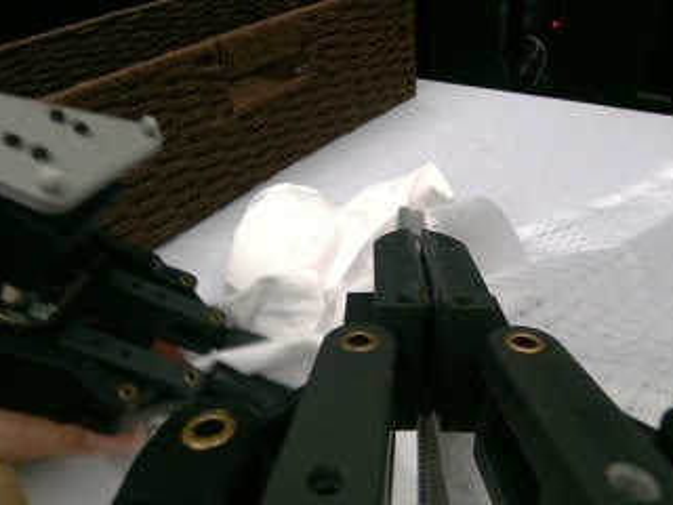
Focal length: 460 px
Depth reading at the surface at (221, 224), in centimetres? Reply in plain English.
From the viewpoint of this photo, the surface at (221, 224) is 36.6 cm away.
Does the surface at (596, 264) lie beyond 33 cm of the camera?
no
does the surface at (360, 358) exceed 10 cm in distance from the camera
no
